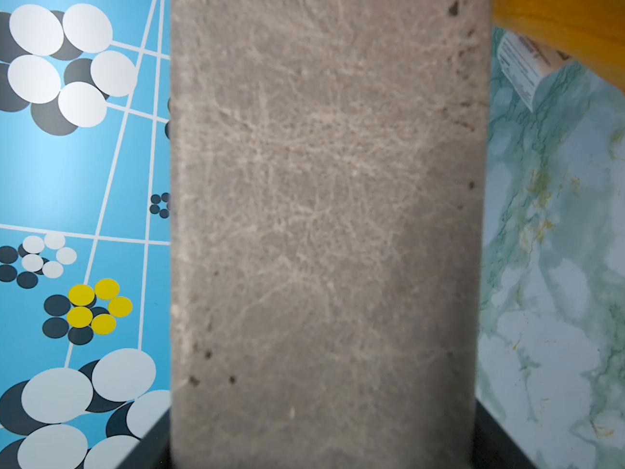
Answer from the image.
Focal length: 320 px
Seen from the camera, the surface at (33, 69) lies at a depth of 414 mm.
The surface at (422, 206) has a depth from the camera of 62 mm.
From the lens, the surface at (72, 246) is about 486 mm away.
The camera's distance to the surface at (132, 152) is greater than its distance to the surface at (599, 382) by 257 mm.
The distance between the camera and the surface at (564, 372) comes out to 244 mm.
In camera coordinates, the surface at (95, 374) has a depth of 552 mm.
